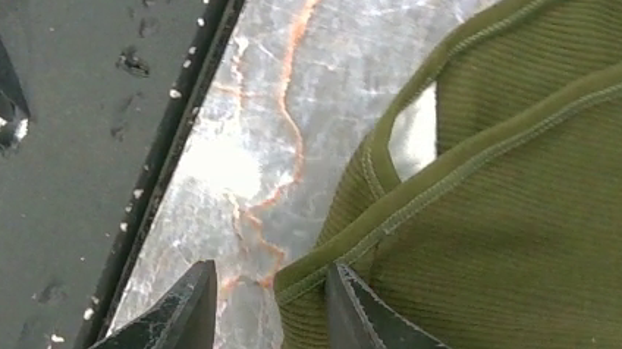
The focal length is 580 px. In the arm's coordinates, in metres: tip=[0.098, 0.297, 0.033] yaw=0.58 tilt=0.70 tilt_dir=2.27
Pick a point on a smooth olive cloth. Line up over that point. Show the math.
Smooth olive cloth: pixel (571, 235)
Spot straight below the gripper: (279, 255)
Gap right in the image ≈ 0.080 m
Gap up in the image ≈ 0.010 m
Image right, in the arm's axes = (cos(yaw), sin(yaw)) = (cos(0.58), sin(0.58)) = (0.836, 0.548)
Image up, in the arm's axes = (-sin(yaw), cos(yaw)) = (-0.548, 0.836)
Move = gap right × image right + gap up × image up = 0.080 × (0.836, 0.548) + 0.010 × (-0.548, 0.836) = (0.061, 0.052) m
New position = tip + move = (0.098, 0.297) + (0.061, 0.052) = (0.159, 0.349) m
Distance to move = √(0.061² + 0.052²) = 0.080 m
Lined up to begin with (within 0.02 m)? 0.080 ≥ 0.02, so no
